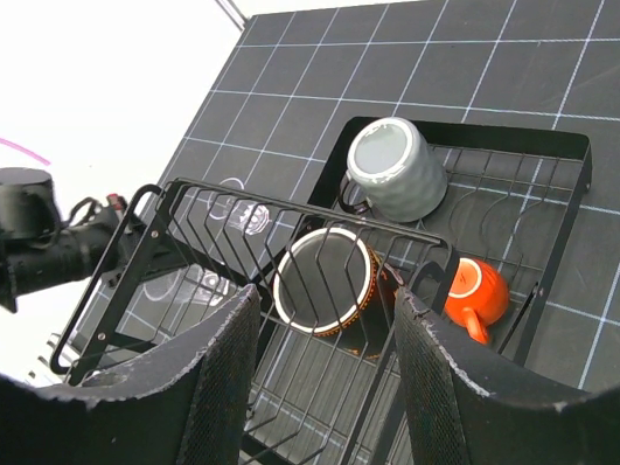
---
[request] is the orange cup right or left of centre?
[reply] right
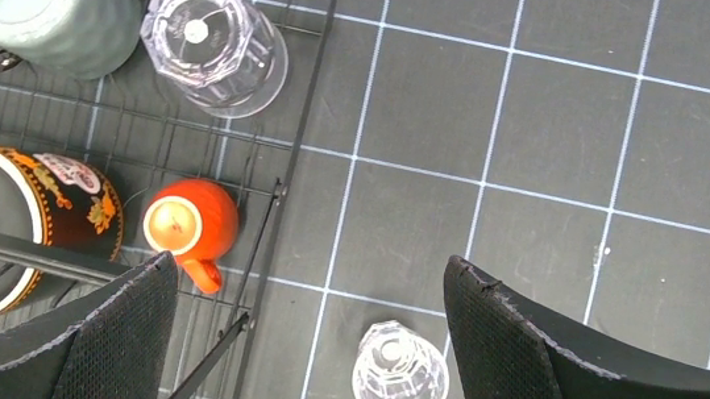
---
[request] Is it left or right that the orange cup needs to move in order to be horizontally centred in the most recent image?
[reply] right
